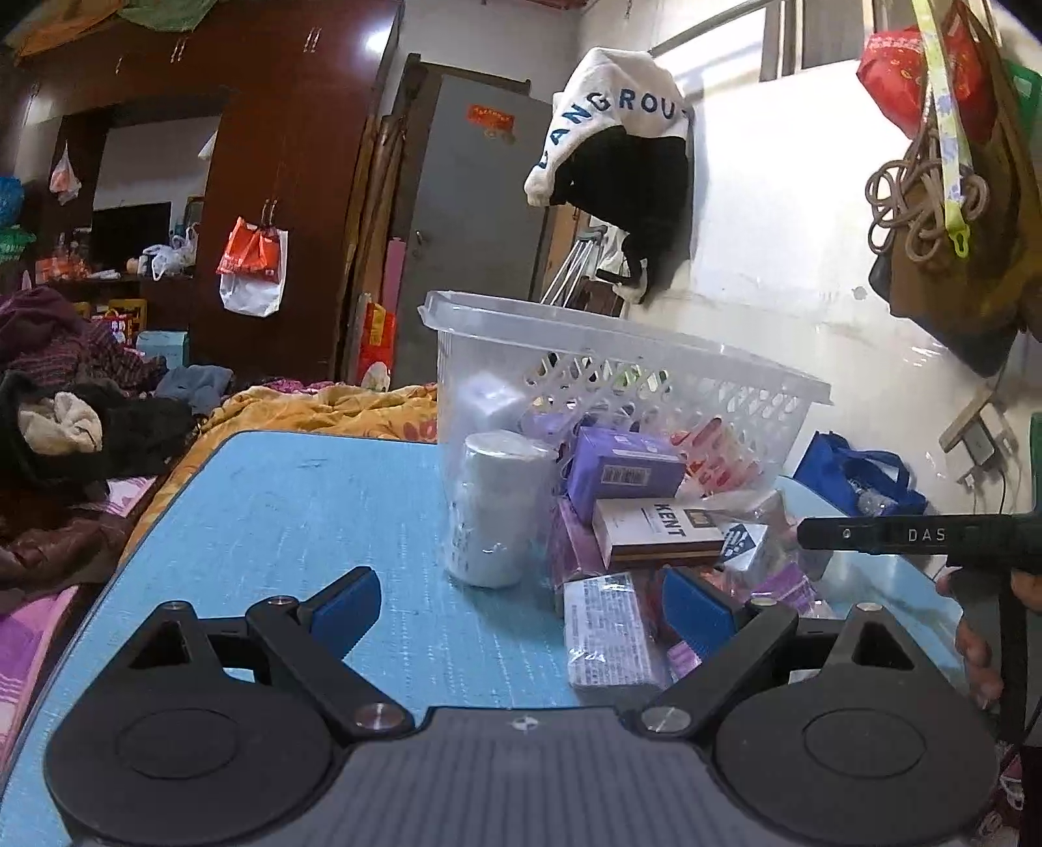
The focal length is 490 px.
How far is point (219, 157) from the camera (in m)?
1.68
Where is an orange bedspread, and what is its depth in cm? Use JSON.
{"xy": [313, 411], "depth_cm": 113.5}
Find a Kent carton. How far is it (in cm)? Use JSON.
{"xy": [658, 528], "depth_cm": 21.7}
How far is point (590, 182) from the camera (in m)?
1.21
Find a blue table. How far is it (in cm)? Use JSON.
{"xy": [294, 509], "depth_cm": 27.1}
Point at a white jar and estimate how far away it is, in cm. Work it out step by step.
Pixel: (495, 509)
Endpoints: (450, 503), (548, 516)
Apparent span = √((548 - 450)² + (516 - 503)²) = 99 px
Physical span ≈ 4.8 cm
Distance from the camera = focal length × physical span / apparent span = 490 × 4.8 / 99 = 23.8 cm
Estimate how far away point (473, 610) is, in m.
0.22
